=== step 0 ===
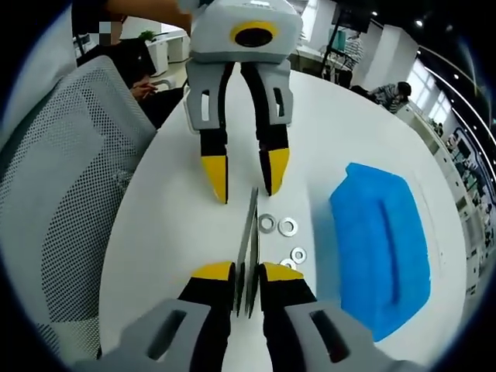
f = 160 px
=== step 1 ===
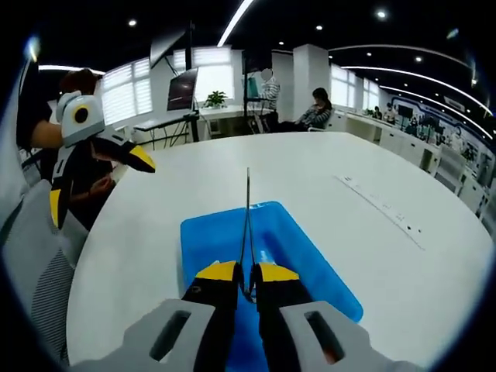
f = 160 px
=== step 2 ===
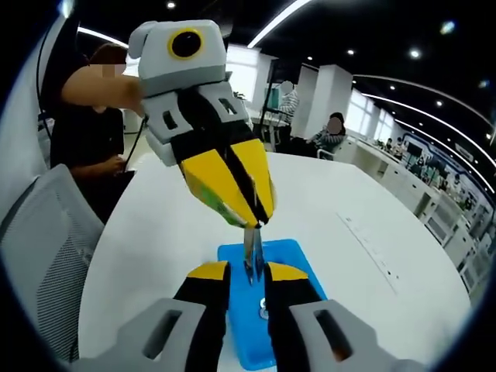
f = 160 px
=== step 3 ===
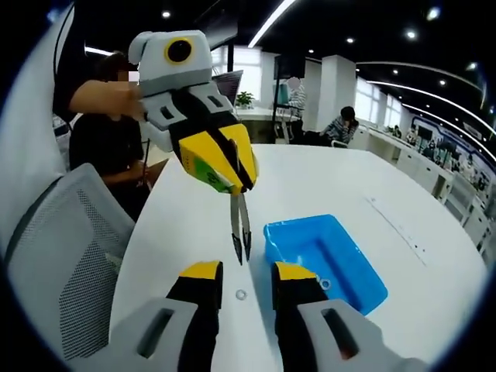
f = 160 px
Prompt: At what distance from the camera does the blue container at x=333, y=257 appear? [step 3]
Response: 8.7 inches

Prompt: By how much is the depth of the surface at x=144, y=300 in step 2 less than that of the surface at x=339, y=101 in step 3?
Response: 123.4 inches

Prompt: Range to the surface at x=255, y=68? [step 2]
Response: 138.9 inches

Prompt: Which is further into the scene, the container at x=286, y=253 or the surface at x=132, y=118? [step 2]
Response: the surface at x=132, y=118

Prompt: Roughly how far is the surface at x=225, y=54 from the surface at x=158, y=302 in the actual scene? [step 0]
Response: 7.8 inches

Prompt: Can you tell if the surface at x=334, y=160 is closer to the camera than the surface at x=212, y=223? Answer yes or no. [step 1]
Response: no

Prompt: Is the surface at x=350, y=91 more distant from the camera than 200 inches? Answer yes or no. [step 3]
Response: no

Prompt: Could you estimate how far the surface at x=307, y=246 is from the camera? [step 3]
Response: 9.7 inches

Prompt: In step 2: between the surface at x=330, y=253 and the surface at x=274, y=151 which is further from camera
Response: the surface at x=274, y=151

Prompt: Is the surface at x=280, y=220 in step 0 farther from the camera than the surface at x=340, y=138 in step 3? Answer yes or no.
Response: no

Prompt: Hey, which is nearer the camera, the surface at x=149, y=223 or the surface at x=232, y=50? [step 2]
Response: the surface at x=149, y=223

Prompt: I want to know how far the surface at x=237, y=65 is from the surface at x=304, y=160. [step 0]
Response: 17.4 inches

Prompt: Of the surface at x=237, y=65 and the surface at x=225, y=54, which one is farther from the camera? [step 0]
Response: the surface at x=237, y=65

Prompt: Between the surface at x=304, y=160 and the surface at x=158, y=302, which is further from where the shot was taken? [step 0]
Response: the surface at x=304, y=160

